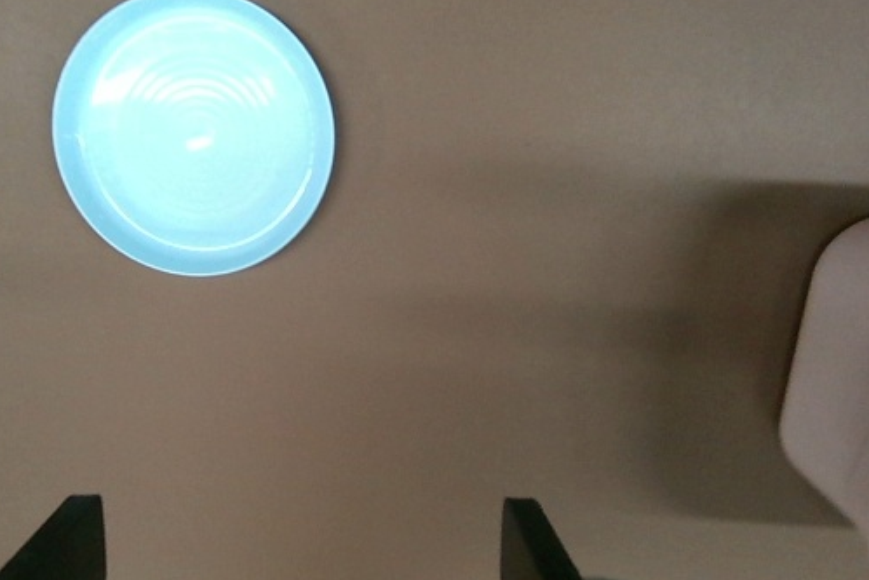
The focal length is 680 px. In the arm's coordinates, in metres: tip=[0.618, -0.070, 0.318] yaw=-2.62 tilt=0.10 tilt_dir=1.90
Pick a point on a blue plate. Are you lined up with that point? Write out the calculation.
Blue plate: at (195, 129)
Where the gripper would land: (339, 283)
Error right in the image ≈ -0.094 m
Error up in the image ≈ 0.109 m
Image right, in the arm's axes = (cos(yaw), sin(yaw)) = (cos(-2.62), sin(-2.62)) = (-0.867, -0.498)
Image up, in the arm's axes = (-sin(yaw), cos(yaw)) = (0.498, -0.867)
Move = error right × image right + error up × image up = -0.094 × (-0.867, -0.498) + 0.109 × (0.498, -0.867) = (0.136, -0.048) m
Target = tip + move = (0.618, -0.070) + (0.136, -0.048) = (0.754, -0.118) m
Distance to move = √(0.136² + (-0.048)²) = 0.144 m
Lined up (within 0.02 m)? 0.144 ≥ 0.02, so no
